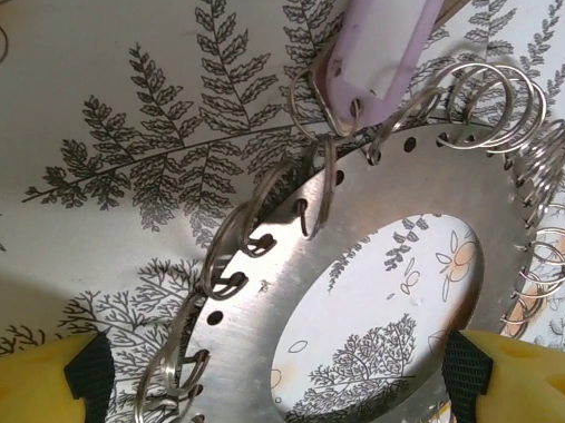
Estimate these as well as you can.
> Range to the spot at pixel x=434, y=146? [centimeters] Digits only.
11.2
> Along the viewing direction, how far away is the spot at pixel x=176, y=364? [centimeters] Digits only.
10.6
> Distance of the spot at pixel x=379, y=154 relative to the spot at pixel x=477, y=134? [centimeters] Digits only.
3.8
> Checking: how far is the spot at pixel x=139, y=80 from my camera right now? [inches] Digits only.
3.0
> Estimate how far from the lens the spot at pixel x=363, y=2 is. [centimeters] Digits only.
8.8
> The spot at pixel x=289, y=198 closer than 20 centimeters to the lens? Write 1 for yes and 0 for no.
1
